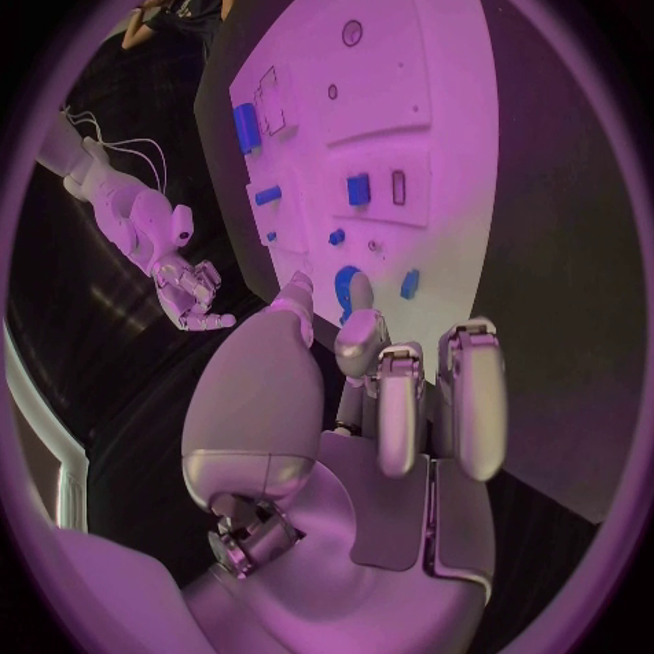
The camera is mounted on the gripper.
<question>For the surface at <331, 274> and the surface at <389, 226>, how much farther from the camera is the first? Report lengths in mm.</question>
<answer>109 mm.</answer>
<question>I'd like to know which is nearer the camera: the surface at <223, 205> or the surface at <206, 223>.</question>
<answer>The surface at <223, 205>.</answer>
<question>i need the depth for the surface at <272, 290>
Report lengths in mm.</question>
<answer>519 mm.</answer>
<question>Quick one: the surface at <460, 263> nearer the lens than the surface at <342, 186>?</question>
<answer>Yes.</answer>
